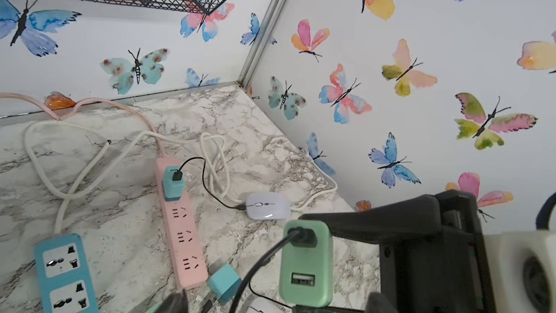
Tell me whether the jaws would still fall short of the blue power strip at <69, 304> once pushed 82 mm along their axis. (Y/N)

Y.

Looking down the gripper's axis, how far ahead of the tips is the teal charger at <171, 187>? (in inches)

11.9

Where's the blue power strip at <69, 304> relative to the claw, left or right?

left

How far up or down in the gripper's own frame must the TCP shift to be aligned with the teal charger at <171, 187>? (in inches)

down: 6.1

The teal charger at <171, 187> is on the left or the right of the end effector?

left

